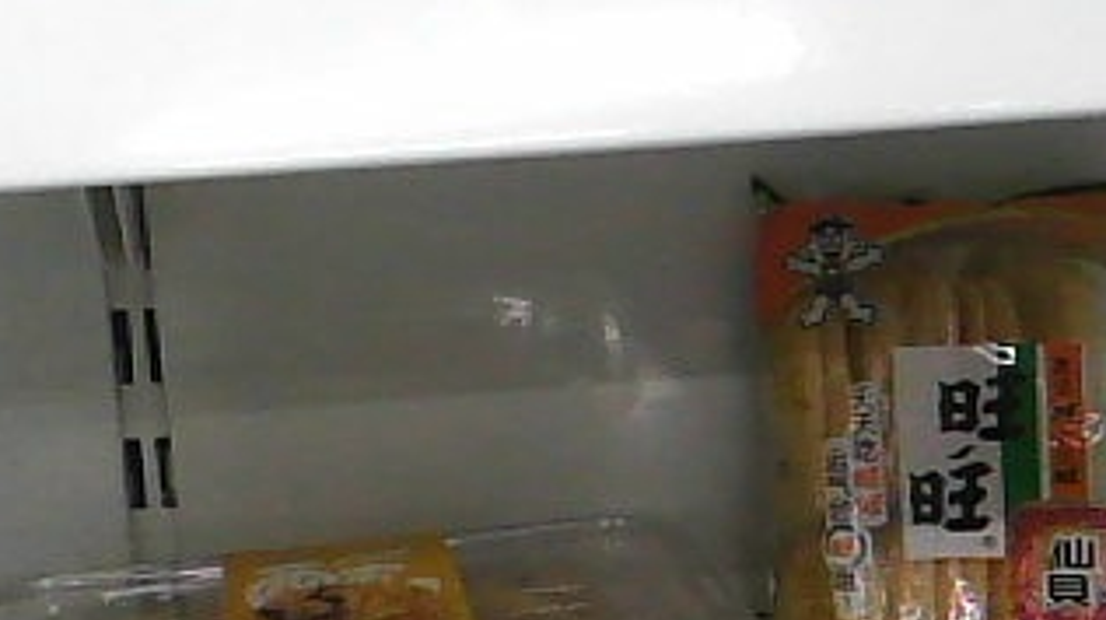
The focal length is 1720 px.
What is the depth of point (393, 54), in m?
0.220
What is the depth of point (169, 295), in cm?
62.6
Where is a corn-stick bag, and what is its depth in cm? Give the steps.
Pixel: (953, 611)
Edge pixels: (773, 492), (1102, 482)
Size in pixels = √((1102 - 773)² + (492 - 482)²) = 329 px
Actual size ≈ 10.6 cm
Depth = focal length · actual size / size in pixels = 1720 · 10.6 / 329 = 55.4 cm
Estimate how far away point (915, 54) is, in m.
0.222
